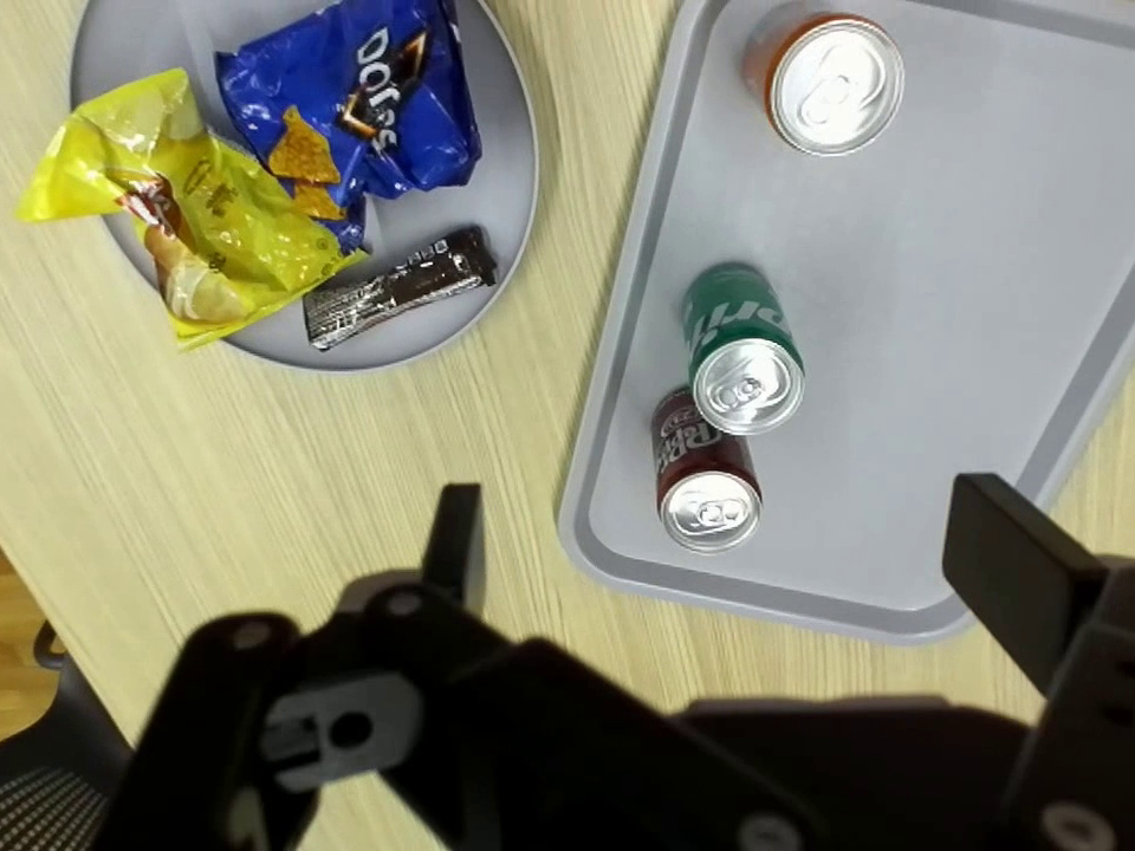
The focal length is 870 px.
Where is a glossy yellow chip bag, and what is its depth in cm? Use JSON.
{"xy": [244, 255], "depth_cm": 49.5}
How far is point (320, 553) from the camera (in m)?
0.637
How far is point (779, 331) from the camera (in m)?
0.429
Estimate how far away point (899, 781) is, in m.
0.087
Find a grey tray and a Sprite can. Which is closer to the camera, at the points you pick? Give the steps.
Grey tray: at (974, 249), depth ≈ 49.1 cm
Sprite can: at (743, 356), depth ≈ 42.0 cm
Depths: 42.0 < 49.1
Closer to the camera: Sprite can
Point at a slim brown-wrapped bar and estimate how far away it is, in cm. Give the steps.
Location: (448, 267)
Edge pixels: (307, 324), (488, 252)
Size in the image = √((488 - 307)² + (324 - 252)²) = 195 px
Real size ≈ 12.2 cm
Depth = focal length × real size / size in the image = 870 × 12.2 / 195 = 54.4 cm
